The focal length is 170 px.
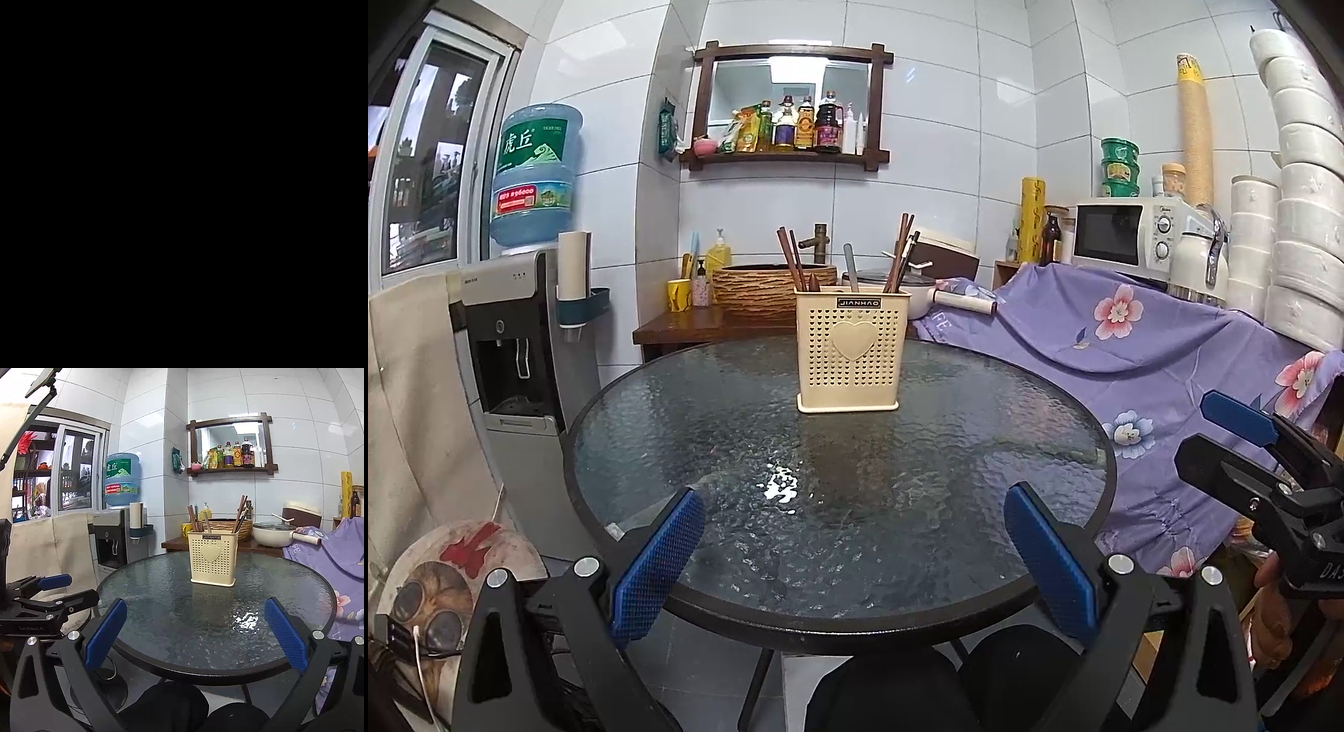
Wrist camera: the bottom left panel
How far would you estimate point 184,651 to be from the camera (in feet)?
0.83

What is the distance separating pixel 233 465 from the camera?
1.22 meters

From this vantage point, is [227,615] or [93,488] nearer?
[227,615]

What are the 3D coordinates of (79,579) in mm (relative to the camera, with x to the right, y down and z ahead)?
(-778, 218, 1132)

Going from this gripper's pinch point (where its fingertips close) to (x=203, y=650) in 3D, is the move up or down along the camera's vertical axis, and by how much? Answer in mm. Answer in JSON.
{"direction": "down", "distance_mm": 133}

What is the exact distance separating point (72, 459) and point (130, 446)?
0.51 meters

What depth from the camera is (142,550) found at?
1.29m

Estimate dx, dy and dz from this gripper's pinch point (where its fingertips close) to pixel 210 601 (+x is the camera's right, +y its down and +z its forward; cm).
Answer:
(5.9, 9.2, 28.7)

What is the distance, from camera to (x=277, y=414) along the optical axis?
3.185 ft

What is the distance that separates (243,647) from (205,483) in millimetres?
1414

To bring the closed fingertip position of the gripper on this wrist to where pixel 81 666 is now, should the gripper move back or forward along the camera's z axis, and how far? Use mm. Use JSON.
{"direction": "back", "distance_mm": 75}

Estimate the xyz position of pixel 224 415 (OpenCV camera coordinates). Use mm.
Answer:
(359, -1238, 1192)

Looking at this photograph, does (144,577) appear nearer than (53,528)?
Yes

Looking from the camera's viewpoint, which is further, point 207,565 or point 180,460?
point 180,460

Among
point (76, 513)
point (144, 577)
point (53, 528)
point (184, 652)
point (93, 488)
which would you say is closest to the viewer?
point (184, 652)

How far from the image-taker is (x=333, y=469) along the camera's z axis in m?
0.88

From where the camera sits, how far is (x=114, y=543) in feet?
3.76

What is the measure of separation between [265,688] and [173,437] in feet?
6.05

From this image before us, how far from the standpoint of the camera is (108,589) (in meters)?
0.49

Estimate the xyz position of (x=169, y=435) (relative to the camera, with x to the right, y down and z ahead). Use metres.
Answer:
(-0.112, -0.896, 1.143)

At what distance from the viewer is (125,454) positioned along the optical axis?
1.04 meters

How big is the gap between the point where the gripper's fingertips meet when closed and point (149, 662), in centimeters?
18.2

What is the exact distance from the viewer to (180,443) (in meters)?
1.29

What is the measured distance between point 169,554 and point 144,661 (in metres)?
0.69

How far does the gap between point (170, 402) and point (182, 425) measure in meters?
0.27

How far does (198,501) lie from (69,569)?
1.21m

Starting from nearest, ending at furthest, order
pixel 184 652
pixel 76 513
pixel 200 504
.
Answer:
pixel 184 652 < pixel 76 513 < pixel 200 504
